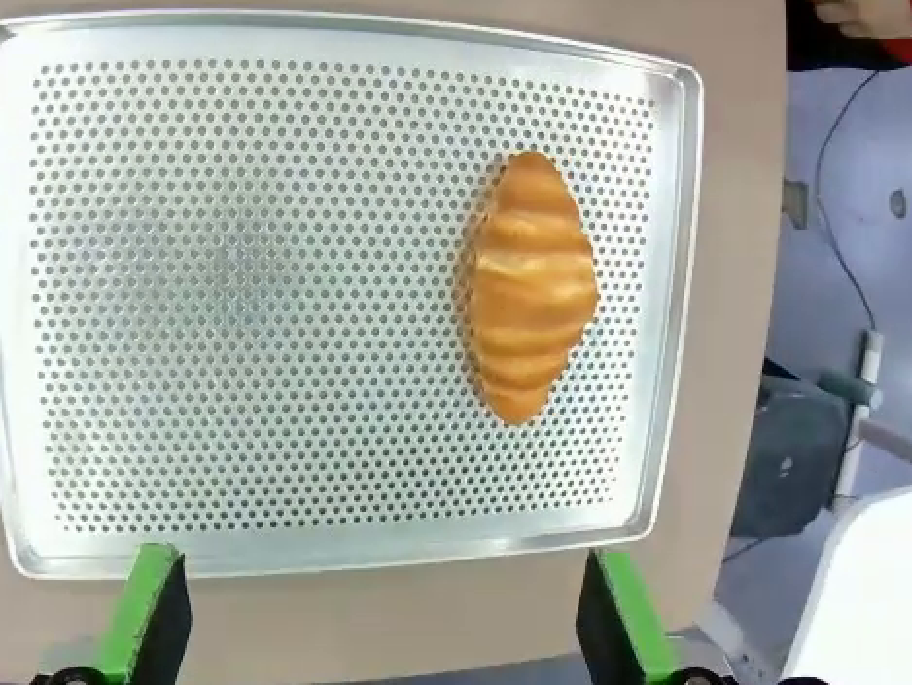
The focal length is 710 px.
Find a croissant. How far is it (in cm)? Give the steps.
Position in the image: (531, 287)
Edge pixels: (507, 162), (544, 404)
Size in pixels = √((544 - 507)² + (404 - 162)²) = 245 px
Real size ≈ 13.1 cm
Depth = focal length · real size / size in pixels = 710 · 13.1 / 245 = 38.0 cm
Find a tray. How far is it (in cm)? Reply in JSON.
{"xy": [247, 273], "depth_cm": 36.1}
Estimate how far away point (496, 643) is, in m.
0.46
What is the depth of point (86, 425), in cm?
36.4
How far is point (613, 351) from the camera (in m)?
0.42
